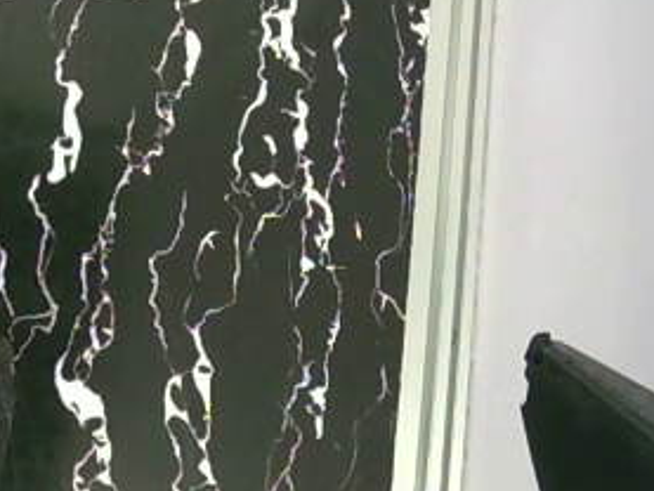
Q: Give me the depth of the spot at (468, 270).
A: Estimated at 59.3 cm.
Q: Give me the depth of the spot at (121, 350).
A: Estimated at 44.1 cm.
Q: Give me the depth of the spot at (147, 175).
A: Estimated at 46.2 cm.
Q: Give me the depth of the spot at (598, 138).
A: Estimated at 54.7 cm.
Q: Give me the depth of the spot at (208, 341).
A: Estimated at 46.5 cm.
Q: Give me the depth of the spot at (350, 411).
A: Estimated at 50.1 cm.
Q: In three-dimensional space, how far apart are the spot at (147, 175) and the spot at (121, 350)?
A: They're about 8.9 cm apart.
